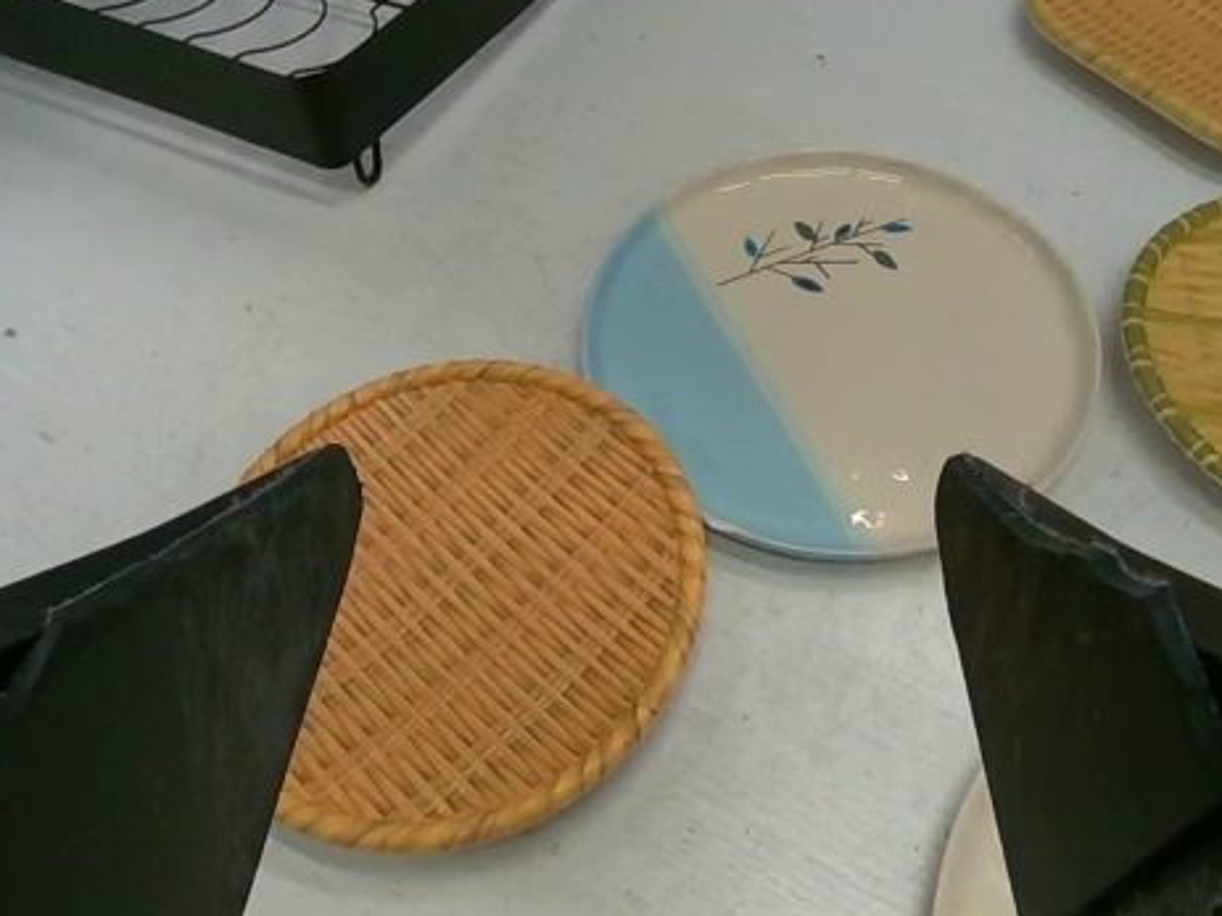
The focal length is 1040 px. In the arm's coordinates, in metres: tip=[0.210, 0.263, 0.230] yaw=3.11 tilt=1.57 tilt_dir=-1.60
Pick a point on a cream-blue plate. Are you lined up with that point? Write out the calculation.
Cream-blue plate: pixel (859, 349)
Spot straight below the gripper: (712, 859)
Error right in the image ≈ 0.061 m
Error up in the image ≈ 0.189 m
Image right, in the arm's axes = (cos(yaw), sin(yaw)) = (cos(3.11), sin(3.11)) = (-1.000, 0.032)
Image up, in the arm's axes = (-sin(yaw), cos(yaw)) = (-0.032, -1.000)
Move = error right · image right + error up · image up = 0.061 · (-1.000, 0.032) + 0.189 · (-0.032, -1.000) = (-0.067, -0.187) m
Target = tip + move = (0.210, 0.263) + (-0.067, -0.187) = (0.143, 0.076) m
Length of the move = √((-0.067)² + (-0.187)²) = 0.199 m
Lined up (within 0.02 m)? 0.199 ≥ 0.02, so no
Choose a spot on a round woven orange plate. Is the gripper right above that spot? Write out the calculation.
Round woven orange plate: pixel (502, 587)
Spot straight below the gripper: (712, 859)
Error right in the image ≈ -0.072 m
Error up in the image ≈ 0.086 m
Image right, in the arm's axes = (cos(yaw), sin(yaw)) = (cos(3.11), sin(3.11)) = (-1.000, 0.032)
Image up, in the arm's axes = (-sin(yaw), cos(yaw)) = (-0.032, -1.000)
Move = error right · image right + error up · image up = -0.072 · (-1.000, 0.032) + 0.086 · (-0.032, -1.000) = (0.069, -0.088) m
Target = tip + move = (0.210, 0.263) + (0.069, -0.088) = (0.279, 0.175) m
Length of the move = √(0.069² + (-0.088)²) = 0.112 m
Lined up (within 0.02 m)? 0.112 ≥ 0.02, so no
